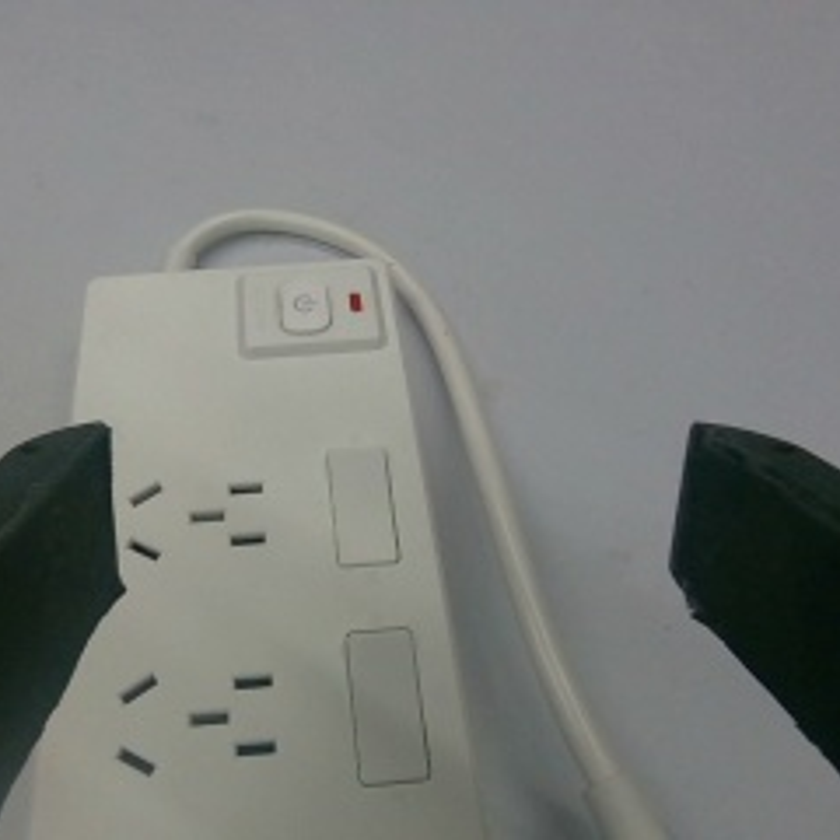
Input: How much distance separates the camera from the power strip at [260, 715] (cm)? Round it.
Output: 15 centimeters
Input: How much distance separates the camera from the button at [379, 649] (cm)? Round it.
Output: 16 centimeters
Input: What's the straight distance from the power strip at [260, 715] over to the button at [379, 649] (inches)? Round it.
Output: 1 inch
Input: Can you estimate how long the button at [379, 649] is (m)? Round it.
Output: 0.03 meters
